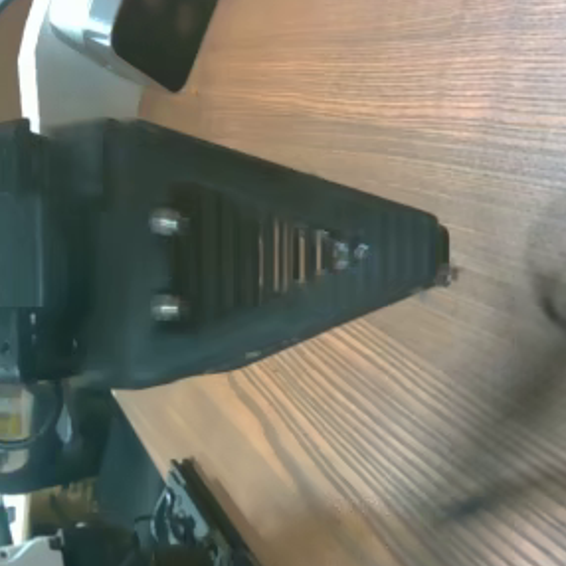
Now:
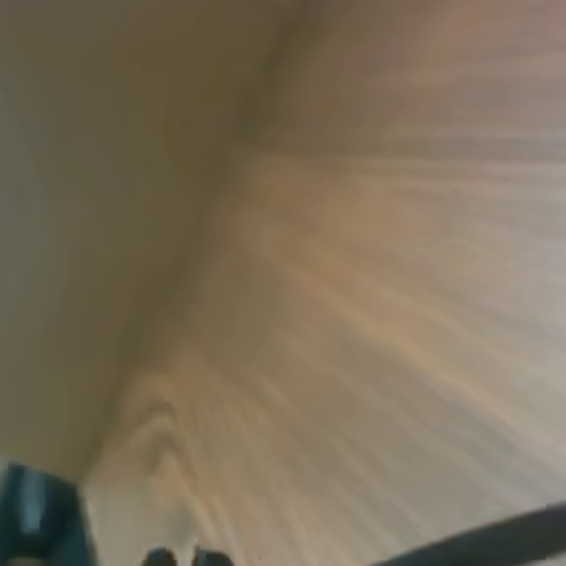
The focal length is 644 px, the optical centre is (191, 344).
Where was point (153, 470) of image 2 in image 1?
hidden
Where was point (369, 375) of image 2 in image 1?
[278, 135]
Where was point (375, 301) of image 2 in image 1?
[271, 78]
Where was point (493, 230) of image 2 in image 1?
out of view
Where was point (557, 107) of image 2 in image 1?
out of view
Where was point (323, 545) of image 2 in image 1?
hidden
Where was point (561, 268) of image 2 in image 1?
out of view
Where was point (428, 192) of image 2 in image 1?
out of view
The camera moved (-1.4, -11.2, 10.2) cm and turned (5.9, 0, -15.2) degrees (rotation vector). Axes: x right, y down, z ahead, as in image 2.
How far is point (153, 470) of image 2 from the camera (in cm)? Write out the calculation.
Match in image 1: hidden, so can't triangulate
Depth ≈ 71.6 cm
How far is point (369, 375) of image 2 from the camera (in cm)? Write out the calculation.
Match in image 1: (278, 135)
Lens distortion: small
Corrected for the turn = (278, 135) rotated by (-5.9, 0, 15.2) degrees = (318, 234)
Parallax in y = 234 - 375 = -141 px
Pixels from centre = 234 - 344 = -110 px
Depth = (focal length · move down - pixels from centre · move ahead) / parallax = (644 · (-11.2) - (-110) · 10.2) / (-141) = (-7212.8 - (-1122)) / (-141) = -6090.8 / (-141) = 43.2 cm
